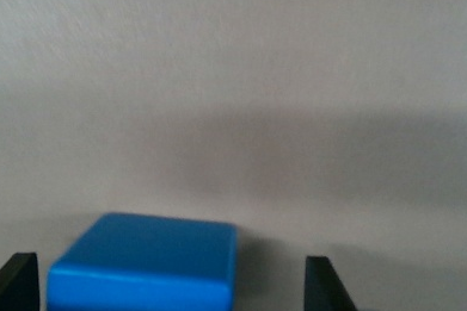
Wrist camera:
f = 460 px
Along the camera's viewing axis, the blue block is 12 centimeters out.
